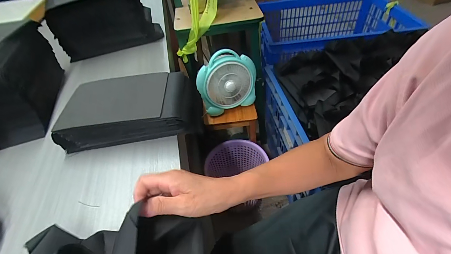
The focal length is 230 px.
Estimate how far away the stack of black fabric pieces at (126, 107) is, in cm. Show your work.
Endpoints: (53, 125), (200, 101)
Real size: about 32.9 cm
Apparent size = sqrt((200 - 53)^2 + (125 - 101)^2) = 149 px
Depth = focal length * real size / apparent size = 230 * 32.9 / 149 = 50.8 cm
